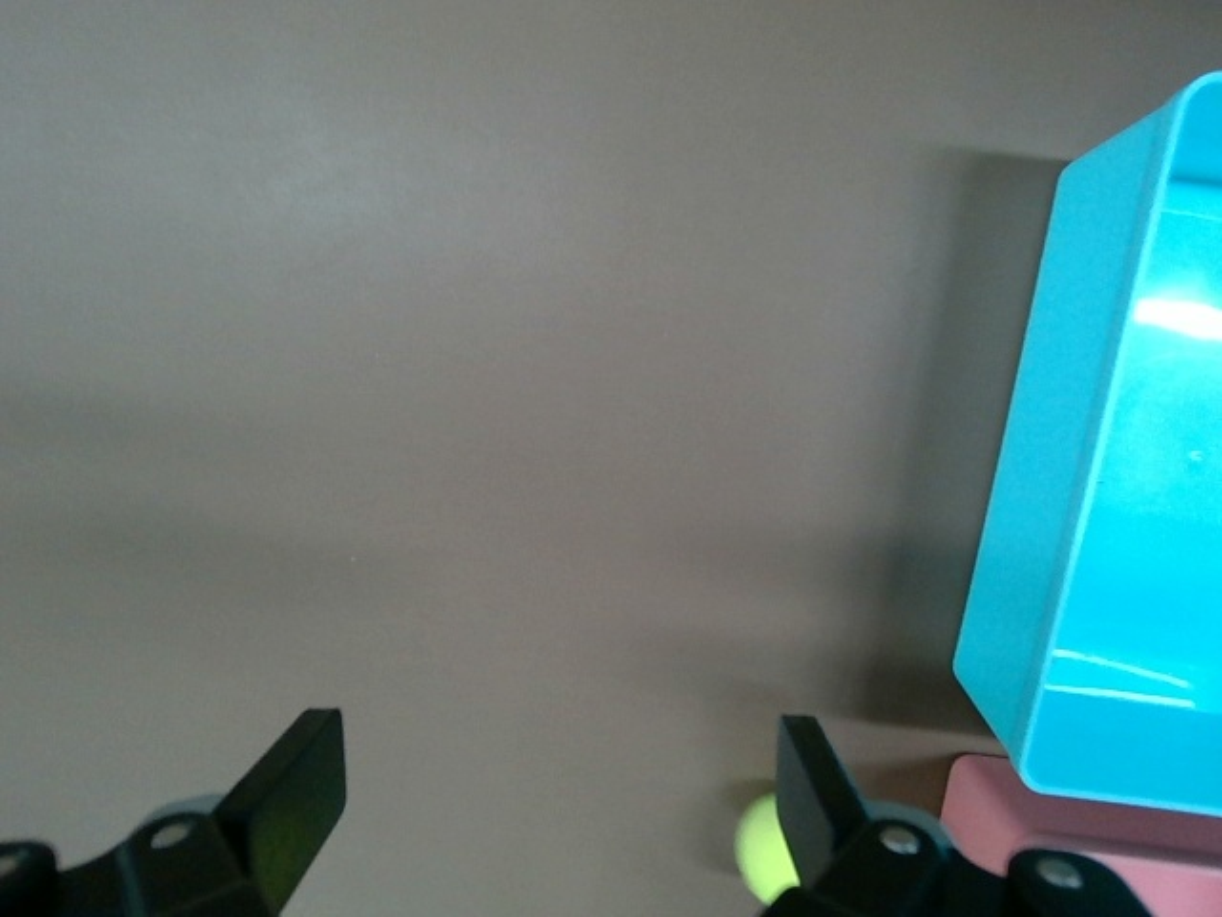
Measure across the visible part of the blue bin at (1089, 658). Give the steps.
Real size ~ 31.3 cm
Edges: (1088, 153), (1088, 797)
Size in pixels = 797 - 153 = 644 px
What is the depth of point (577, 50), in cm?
38.9
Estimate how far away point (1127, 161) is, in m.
0.331
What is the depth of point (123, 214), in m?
0.408
